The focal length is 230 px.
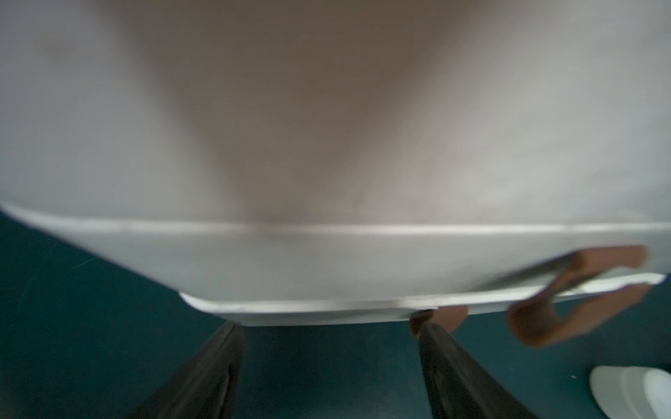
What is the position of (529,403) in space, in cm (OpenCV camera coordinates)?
(13.4, 12.7, 15.9)

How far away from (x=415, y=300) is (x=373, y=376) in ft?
0.263

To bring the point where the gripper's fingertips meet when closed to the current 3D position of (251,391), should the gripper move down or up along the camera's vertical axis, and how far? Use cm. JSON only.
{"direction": "down", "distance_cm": 6.1}

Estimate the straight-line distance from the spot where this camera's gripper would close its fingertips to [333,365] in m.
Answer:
0.082

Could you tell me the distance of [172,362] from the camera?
0.151 m

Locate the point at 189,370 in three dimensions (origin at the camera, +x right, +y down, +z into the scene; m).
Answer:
(-0.042, 0.046, 0.069)

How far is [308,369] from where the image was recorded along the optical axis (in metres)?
0.156

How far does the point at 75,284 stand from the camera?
0.166 metres

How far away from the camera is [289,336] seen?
16.4 cm

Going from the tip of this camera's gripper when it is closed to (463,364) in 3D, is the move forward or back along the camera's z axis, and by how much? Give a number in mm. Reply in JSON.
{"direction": "back", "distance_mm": 26}

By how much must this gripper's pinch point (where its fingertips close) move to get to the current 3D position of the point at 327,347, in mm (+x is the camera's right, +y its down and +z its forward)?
(-3, 43, 68)

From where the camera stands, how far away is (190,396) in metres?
0.063

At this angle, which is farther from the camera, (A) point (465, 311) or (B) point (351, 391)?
(B) point (351, 391)

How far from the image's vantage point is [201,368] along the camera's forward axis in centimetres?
7.0

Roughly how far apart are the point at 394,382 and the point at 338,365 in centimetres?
3.9

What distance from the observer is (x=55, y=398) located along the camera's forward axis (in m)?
0.137

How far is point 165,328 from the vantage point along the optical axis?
0.159 metres

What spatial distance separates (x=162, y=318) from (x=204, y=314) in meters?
0.027

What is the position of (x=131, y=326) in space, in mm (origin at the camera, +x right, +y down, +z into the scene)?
(-135, 78, 158)

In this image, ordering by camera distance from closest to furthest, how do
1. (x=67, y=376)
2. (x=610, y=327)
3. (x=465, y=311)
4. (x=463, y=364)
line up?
(x=463, y=364), (x=465, y=311), (x=67, y=376), (x=610, y=327)

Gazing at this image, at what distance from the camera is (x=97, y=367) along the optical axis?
5.74 inches

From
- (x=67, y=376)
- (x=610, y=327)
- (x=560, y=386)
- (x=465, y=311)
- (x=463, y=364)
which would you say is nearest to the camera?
(x=463, y=364)

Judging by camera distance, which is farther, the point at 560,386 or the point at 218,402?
the point at 560,386

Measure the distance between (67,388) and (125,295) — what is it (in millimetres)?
51

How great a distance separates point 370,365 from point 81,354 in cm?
18.5

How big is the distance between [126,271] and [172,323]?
2.13 inches

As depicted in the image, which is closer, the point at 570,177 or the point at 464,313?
the point at 570,177
